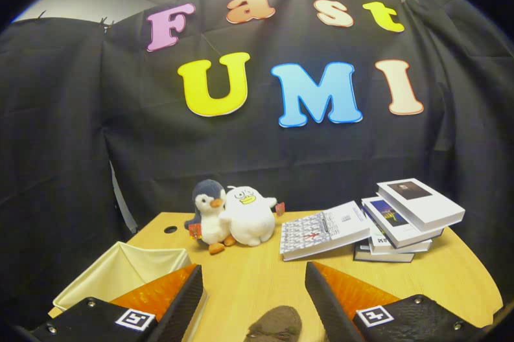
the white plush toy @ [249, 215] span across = 0.157 m
